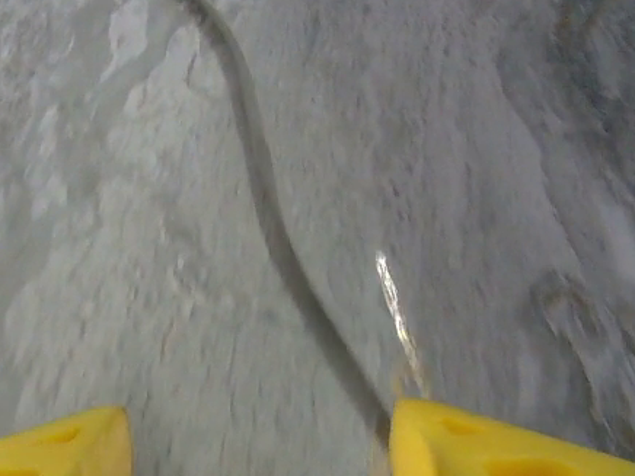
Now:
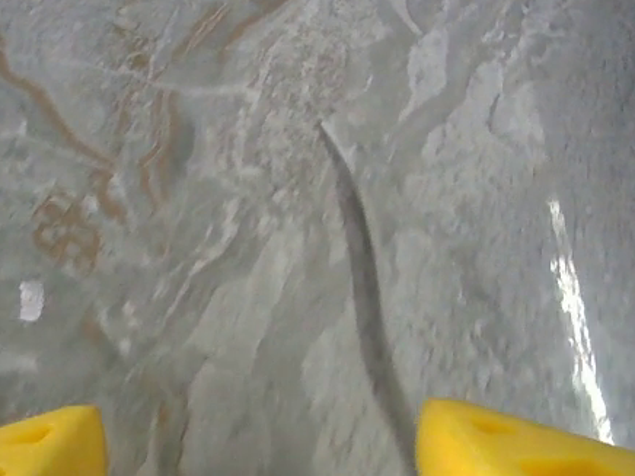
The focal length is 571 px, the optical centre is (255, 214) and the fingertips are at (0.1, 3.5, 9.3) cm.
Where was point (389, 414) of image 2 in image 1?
[96, 353]
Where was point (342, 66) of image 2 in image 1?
[43, 31]
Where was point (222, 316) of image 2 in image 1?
out of view
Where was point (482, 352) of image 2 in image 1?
[185, 286]
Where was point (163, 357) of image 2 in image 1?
out of view
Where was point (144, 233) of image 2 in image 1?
out of view
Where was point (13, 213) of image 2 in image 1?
out of view
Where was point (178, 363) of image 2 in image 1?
out of view
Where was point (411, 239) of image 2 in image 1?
[114, 188]
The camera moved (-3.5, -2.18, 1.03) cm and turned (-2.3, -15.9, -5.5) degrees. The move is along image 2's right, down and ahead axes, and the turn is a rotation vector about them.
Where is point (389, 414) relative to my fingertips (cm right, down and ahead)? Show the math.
Match in image 1: (96, 353)
Lens distortion: small
Corrected for the turn = (96, 353) rotated by (2.3, 15.9, 5.5) degrees = (248, 316)
Disparity in x = 248 - 389 = -141 px
Pixels from centre = 248 - 255 = -7 px
Depth = (focal length × move right - pixels from centre × move ahead) / disparity = (571 × (-3.5) - (-7) × 1.03) / (-141) = (-1998.5 - (-7.21)) / (-141) = -1991.29 / (-141) = 14.1 cm
Right of the camera = (x - centre x) × depth / focal length = (389 - 255) × 14.1 / 571 = 3.3 cm
Down from the camera = (y - centre y) × depth / focal length = (414 - 214) × 14.1 / 571 = 4.9 cm
From the fingertips = (right, down, depth) - fingertips = (3.3, 4.9, 14.1) - (0.1, 3.5, 9.3) = (3.2, 1.4, 4.8) cm
Between the fingers? no
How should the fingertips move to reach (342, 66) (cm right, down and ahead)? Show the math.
Match in image 1: (43, 31)
Lens distortion: small
Corrected for the turn = (43, 31) rotated by (2.3, 15.9, 5.5) degrees = (227, 5)
Disparity in x = 227 - 342 = -115 px
Pixels from centre = 227 - 255 = -28 px
Depth = (focal length × move right - pixels from centre × move ahead) / disparity = (571 × (-3.5) - (-28) × 1.03) / (-115) = (-1998.5 - (-28.84)) / (-115) = -1969.66 / (-115) = 17.1 cm
Right of the camera = (x - centre x) × depth / focal length = (342 - 255) × 17.1 / 571 = 2.6 cm
Down from the camera = (y - centre y) × depth / focal length = (66 - 214) × 17.1 / 571 = -4.4 cm
From the fingertips = (right, down, depth) - fingertips = (2.6, -4.4, 17.1) - (0.1, 3.5, 9.3) = (2.5, -7.9, 7.8) cm
Between the fingers? no
